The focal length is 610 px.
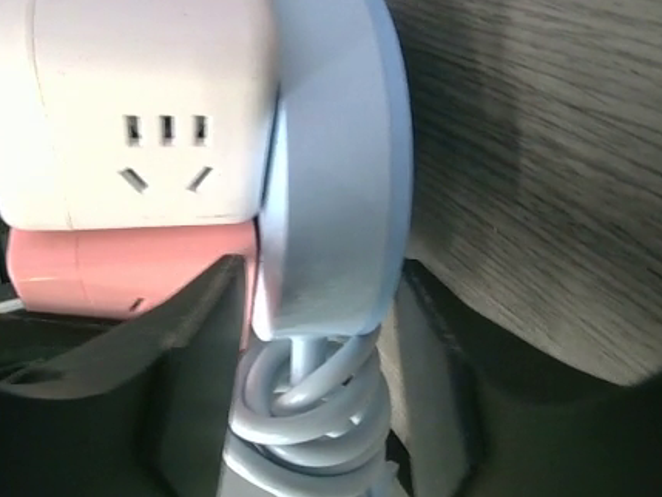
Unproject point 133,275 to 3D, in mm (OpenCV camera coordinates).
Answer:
(-46, 6, 142)

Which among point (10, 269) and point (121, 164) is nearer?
point (121, 164)

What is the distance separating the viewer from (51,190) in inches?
4.79

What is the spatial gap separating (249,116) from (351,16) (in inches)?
1.22

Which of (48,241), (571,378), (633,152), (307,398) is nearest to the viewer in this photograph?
(571,378)

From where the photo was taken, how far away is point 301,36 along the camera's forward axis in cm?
11.9

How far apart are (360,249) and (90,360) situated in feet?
0.200

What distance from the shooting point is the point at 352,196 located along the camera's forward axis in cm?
12.1

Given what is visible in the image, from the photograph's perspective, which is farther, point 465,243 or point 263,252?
point 465,243

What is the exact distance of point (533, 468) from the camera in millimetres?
55

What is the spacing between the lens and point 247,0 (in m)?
0.110

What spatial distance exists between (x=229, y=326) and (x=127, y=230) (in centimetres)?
3.5

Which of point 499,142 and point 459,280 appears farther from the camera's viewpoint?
point 459,280

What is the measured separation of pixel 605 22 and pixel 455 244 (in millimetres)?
75

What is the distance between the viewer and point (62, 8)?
10.0cm

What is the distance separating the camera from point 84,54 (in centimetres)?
10.0

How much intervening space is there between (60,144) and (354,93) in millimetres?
57

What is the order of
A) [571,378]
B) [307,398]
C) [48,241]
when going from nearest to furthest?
[571,378]
[48,241]
[307,398]

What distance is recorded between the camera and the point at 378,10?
12.5cm

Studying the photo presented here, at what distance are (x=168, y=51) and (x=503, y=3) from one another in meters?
0.075

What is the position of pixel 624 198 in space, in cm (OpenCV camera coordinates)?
(5.7, -1.0, 11.6)

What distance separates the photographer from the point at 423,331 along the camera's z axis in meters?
0.109

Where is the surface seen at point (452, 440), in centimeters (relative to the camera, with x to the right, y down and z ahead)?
(1.7, 2.6, 8.5)
